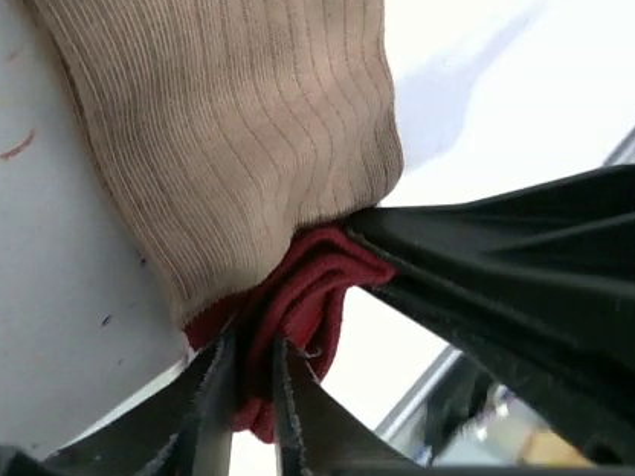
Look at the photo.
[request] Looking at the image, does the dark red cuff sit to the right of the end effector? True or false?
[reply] True
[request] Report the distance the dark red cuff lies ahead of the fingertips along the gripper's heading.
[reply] 0.9 cm
